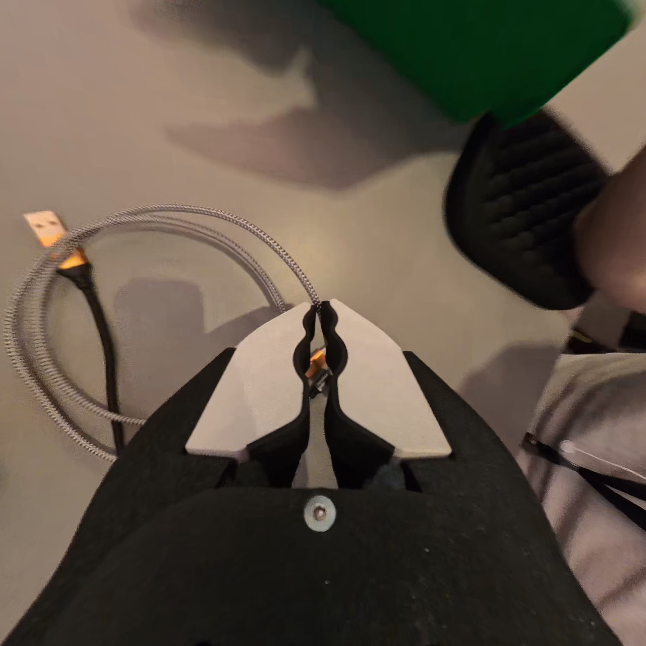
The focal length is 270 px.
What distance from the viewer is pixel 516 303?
0.250 meters

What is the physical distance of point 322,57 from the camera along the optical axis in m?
0.175

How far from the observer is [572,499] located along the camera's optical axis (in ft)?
0.852

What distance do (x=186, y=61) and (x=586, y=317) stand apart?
1.940 feet

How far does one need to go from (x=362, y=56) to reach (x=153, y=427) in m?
0.244

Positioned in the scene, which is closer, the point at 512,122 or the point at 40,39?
the point at 40,39

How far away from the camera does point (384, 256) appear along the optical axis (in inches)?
8.13

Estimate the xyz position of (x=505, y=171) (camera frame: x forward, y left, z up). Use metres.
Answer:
(0.206, -0.139, 0.115)

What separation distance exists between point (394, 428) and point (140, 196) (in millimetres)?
183

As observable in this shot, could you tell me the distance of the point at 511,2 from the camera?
0.124m

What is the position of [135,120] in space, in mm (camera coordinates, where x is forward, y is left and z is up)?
(152, 105, 113)

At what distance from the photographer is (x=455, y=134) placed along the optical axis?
209 millimetres

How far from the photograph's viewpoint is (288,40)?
0.168 meters

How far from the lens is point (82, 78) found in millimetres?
143

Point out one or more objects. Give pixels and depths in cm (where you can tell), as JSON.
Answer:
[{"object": "orange USB plug", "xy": [45, 227], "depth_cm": 14.3}, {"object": "grey braided USB cable", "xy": [244, 223]}]

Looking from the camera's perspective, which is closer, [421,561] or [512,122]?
[421,561]

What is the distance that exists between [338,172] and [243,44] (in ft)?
0.291

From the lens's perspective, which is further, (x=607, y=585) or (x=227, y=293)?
(x=607, y=585)
